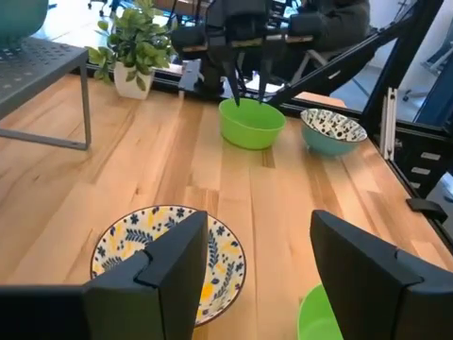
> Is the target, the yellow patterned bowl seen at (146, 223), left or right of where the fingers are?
Left
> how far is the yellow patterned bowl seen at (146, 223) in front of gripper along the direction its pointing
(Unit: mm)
About 150 mm
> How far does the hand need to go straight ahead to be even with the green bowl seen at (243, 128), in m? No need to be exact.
About 0.39 m
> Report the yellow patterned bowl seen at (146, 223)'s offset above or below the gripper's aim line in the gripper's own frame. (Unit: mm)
Down 83 mm
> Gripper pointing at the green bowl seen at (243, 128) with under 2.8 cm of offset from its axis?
No
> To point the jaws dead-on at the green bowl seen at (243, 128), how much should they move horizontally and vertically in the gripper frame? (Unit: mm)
Right 4 mm, down 46 mm
